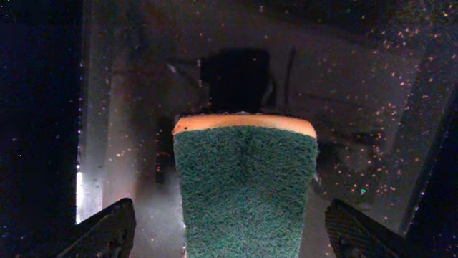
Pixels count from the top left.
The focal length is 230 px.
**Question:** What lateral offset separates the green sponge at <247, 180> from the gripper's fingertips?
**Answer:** right: 7mm

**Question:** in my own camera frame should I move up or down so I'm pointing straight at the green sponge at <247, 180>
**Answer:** up

